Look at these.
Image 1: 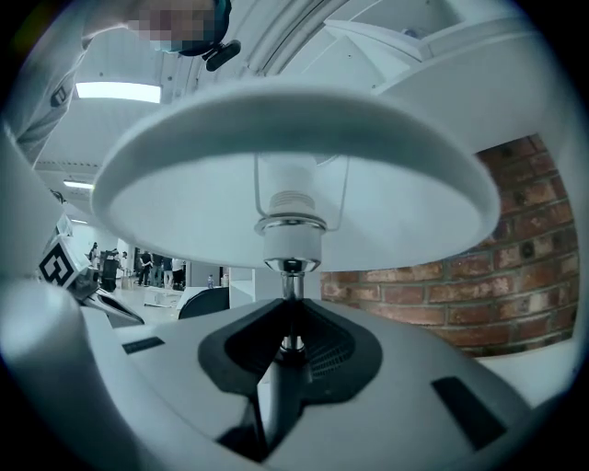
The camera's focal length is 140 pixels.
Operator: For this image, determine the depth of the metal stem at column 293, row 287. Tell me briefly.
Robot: It's 10.7 cm away.
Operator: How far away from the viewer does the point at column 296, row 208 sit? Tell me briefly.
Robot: Roughly 10.3 cm from the viewpoint.
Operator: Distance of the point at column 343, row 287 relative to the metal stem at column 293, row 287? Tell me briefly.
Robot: Straight line: 41.3 cm.
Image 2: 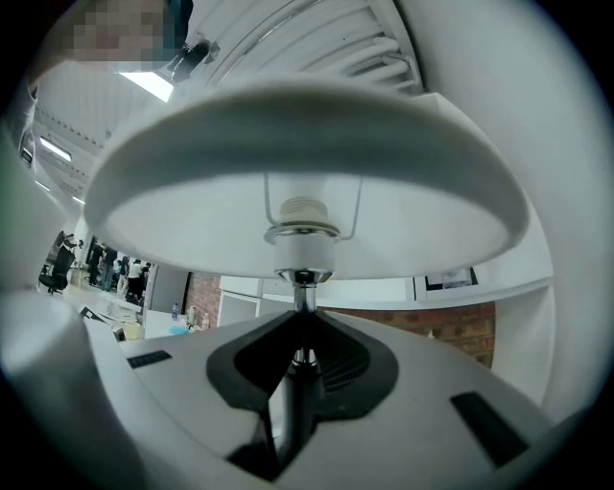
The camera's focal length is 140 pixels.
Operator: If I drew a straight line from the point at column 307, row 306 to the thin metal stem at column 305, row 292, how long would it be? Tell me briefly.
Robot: It comes to 1.1 cm.
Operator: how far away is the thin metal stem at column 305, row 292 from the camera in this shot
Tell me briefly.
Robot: Somewhere near 10.5 cm.
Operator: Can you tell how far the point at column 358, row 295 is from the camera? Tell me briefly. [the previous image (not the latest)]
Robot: I'd say 40.7 cm.
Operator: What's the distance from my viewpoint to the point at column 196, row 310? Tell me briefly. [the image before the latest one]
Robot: Somewhere near 44.2 cm.
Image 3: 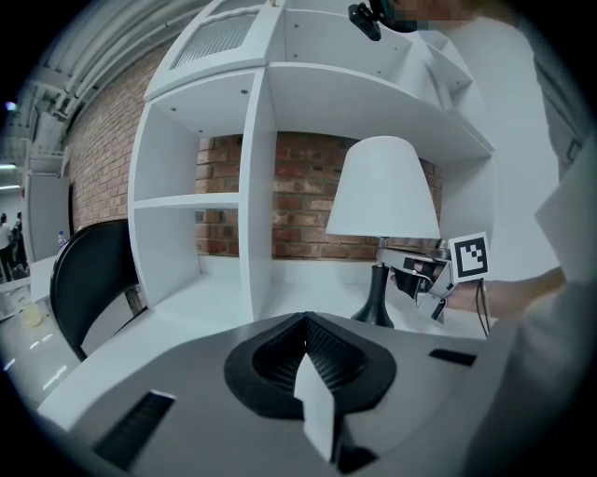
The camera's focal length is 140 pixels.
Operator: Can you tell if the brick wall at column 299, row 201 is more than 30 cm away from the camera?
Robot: Yes.
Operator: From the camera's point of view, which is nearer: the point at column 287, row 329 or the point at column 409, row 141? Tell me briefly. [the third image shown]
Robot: Closer: the point at column 287, row 329
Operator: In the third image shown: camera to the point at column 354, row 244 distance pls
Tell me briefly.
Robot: It's roughly 52.8 cm from the lens.
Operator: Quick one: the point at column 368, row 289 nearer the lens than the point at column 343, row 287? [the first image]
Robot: Yes.
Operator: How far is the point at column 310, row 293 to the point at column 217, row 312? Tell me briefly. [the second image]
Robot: Roughly 147.8 cm.
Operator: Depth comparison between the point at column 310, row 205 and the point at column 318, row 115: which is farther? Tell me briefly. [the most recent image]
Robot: The point at column 310, row 205.
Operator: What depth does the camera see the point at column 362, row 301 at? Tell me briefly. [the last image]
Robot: About 36.1 cm.
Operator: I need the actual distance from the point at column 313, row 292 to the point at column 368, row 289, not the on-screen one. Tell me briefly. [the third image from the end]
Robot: My estimate is 17.2 cm.
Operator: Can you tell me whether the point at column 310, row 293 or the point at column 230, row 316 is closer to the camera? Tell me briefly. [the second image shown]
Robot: The point at column 310, row 293, I think.
